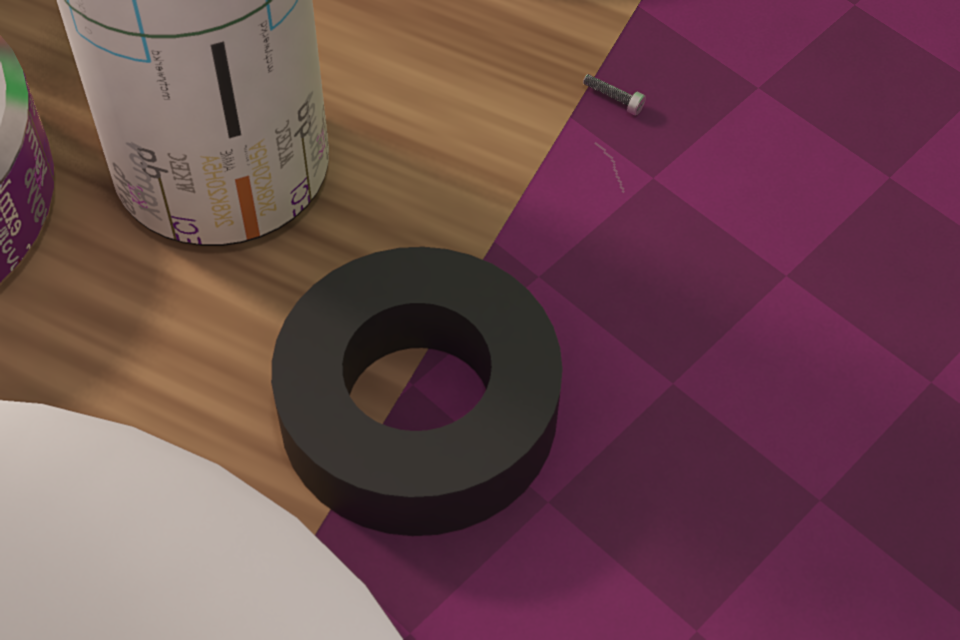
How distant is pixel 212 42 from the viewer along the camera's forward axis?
0.301 meters

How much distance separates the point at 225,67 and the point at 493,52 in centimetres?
10.6

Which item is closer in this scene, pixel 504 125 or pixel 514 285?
pixel 514 285

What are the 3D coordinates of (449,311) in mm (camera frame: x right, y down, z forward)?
(-7, -2, 331)

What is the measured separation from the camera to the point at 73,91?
1.271 ft

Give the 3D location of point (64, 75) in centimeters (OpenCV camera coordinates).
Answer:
(-10.8, -6.3, 39.0)

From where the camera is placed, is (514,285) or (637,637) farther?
(514,285)

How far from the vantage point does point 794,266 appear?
361 mm

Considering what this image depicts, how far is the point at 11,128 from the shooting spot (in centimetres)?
33.8

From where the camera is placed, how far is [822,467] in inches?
13.07

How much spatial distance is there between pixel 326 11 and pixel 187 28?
0.368ft

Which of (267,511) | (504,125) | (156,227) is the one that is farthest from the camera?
(504,125)

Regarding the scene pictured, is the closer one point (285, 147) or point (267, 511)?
point (267, 511)

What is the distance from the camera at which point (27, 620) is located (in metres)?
0.303

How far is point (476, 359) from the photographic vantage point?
0.339 metres

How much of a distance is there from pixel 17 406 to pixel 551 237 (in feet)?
0.425

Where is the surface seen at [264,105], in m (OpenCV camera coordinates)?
(-0.046, -0.046, 0.323)

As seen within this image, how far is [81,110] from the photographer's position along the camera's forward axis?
15.12 inches

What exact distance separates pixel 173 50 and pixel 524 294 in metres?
0.091

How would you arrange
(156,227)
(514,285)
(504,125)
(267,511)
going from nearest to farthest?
(267,511) < (514,285) < (156,227) < (504,125)

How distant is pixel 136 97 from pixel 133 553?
0.309 feet

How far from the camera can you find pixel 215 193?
1.115ft

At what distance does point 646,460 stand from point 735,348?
37 millimetres
